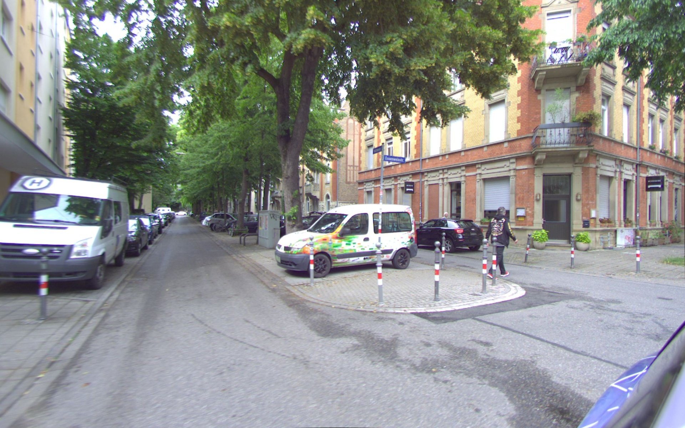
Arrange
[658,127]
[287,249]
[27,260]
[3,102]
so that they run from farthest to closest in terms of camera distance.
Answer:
[658,127]
[3,102]
[287,249]
[27,260]

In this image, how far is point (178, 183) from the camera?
3310 centimetres

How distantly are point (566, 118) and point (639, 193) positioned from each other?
26.2 ft

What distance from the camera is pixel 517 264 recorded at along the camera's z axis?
12.0m

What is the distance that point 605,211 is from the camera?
55.7 feet

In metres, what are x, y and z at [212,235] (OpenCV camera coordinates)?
(-8.86, 1.72, 24.99)

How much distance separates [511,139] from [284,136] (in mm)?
11791

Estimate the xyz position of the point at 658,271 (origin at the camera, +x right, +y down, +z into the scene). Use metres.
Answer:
(9.23, 1.70, 10.20)

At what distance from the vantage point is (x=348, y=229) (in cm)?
862

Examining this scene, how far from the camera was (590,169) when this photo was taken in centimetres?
1571

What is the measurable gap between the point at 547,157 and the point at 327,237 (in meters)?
12.8

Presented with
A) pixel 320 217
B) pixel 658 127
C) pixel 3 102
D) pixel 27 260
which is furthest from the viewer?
pixel 658 127

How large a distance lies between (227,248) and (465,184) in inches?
521

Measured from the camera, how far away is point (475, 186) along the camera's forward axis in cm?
1954

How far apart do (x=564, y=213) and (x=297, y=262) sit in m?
15.6

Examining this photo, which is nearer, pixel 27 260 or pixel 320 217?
pixel 27 260

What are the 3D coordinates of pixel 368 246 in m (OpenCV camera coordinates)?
(0.79, 0.91, 9.18)

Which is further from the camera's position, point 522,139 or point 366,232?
point 522,139

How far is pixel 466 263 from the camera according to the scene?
11498mm

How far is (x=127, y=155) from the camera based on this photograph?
29.5 metres

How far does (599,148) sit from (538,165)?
8.47ft

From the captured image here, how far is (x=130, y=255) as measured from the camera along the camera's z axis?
13946mm
